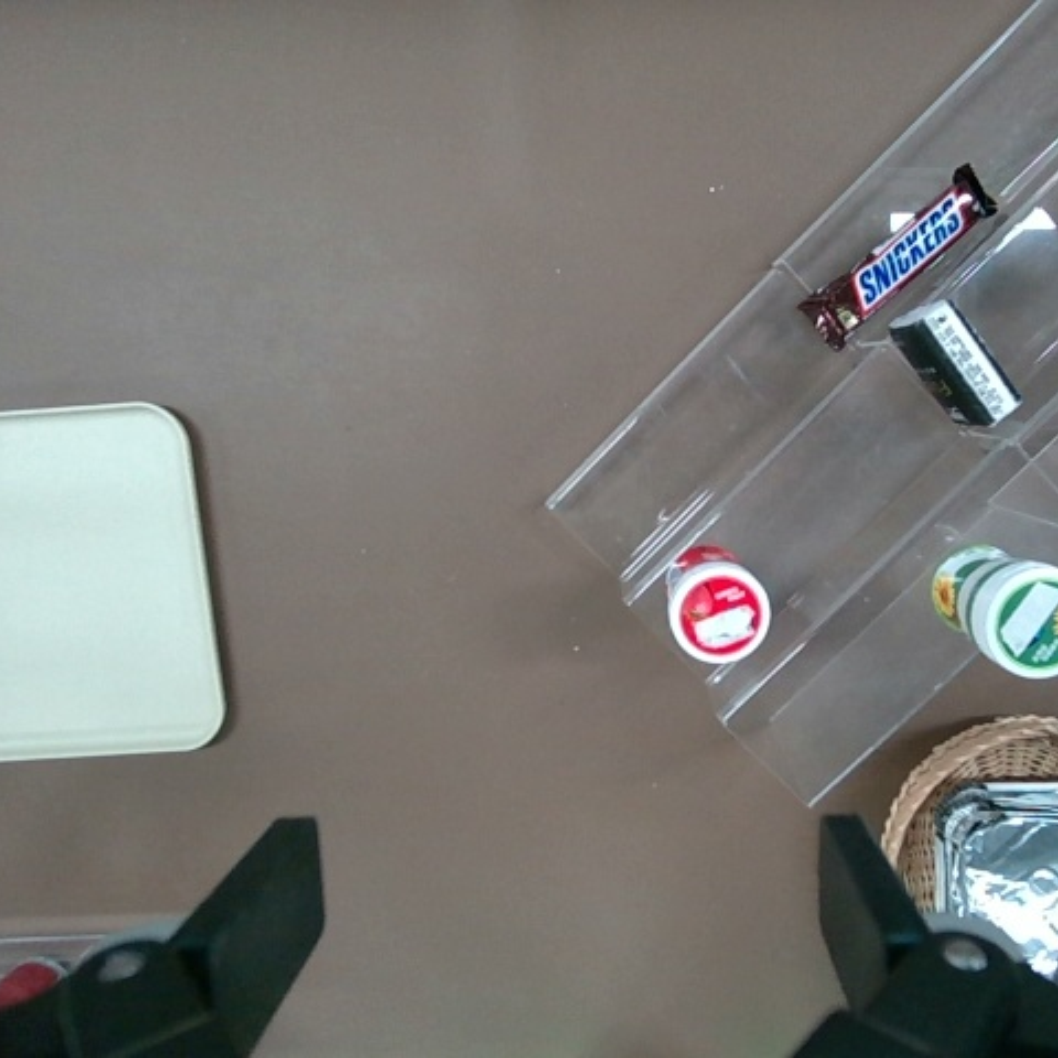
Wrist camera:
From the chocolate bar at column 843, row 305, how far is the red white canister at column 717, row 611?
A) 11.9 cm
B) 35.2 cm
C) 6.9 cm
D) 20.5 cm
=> D) 20.5 cm
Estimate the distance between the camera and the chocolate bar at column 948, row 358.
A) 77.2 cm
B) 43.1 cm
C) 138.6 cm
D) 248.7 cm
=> B) 43.1 cm
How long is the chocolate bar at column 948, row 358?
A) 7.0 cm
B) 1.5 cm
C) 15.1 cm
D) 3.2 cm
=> A) 7.0 cm
